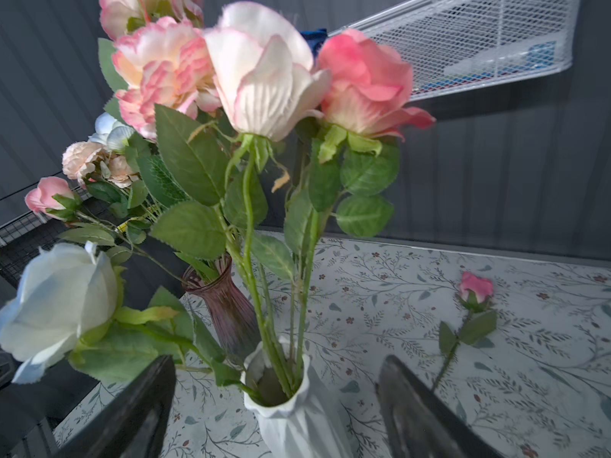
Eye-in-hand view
<question>So to get the dark vase near 230,307 to the pale blue-white rose near 65,301, are we moving it closer to the camera or farther from the camera?</question>
<answer>closer</answer>
<question>When the dark vase near 230,307 is moved to the pale blue-white rose near 65,301, does it go right or left in the photo?</question>
<answer>left</answer>
